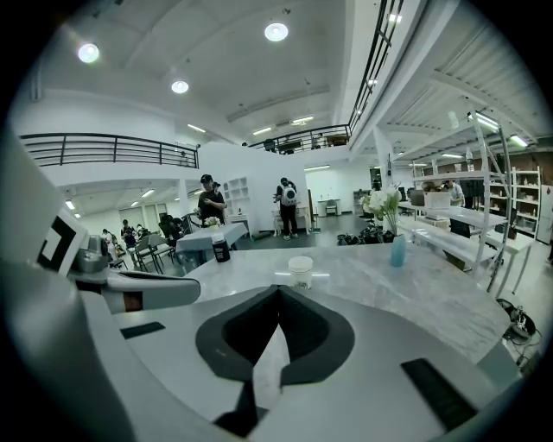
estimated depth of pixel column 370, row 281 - 35.3 centimeters
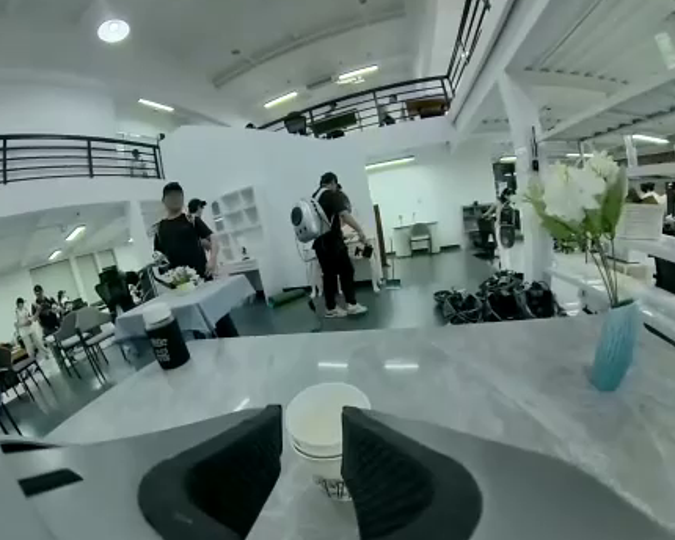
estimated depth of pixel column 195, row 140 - 354.6 centimeters
